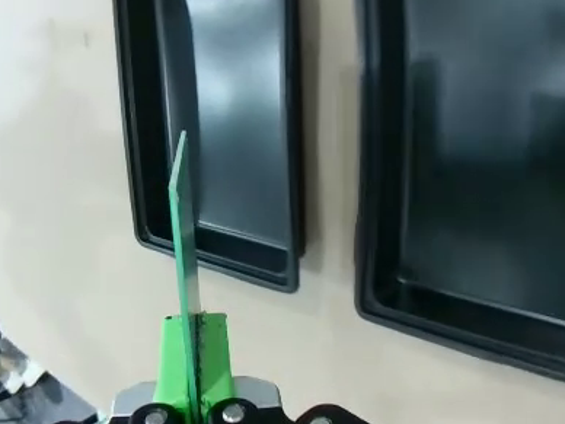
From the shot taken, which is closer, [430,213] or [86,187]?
[430,213]

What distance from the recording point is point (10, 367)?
235.9 cm

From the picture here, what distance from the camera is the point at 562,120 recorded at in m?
0.206

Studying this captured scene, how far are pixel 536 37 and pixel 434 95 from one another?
57mm

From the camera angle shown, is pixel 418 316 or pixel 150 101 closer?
pixel 418 316

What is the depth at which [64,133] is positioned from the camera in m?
0.439

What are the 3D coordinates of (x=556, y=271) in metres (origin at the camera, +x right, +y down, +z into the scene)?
(0.128, 0.027, 0.222)

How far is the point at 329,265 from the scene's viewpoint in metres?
0.305

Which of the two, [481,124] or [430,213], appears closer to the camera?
[481,124]

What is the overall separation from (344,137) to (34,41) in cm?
33.2

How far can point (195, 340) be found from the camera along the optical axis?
0.126m

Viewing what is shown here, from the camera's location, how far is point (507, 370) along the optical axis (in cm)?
25.2

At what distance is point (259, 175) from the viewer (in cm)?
31.6

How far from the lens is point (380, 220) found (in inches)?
9.85

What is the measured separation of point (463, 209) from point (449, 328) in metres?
0.057

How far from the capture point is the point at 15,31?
0.456 metres

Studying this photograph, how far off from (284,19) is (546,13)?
0.124 m

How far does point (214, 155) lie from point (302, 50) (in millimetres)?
94

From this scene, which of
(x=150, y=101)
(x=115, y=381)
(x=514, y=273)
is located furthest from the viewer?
(x=115, y=381)

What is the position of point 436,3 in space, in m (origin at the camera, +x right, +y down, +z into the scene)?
(0.073, -0.096, 0.226)

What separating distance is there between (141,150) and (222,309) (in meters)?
0.126

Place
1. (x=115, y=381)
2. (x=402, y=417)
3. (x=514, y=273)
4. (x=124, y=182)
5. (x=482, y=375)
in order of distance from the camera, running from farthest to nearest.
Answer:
(x=115, y=381)
(x=124, y=182)
(x=402, y=417)
(x=482, y=375)
(x=514, y=273)

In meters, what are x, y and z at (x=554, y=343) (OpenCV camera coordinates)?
(0.127, 0.059, 0.217)
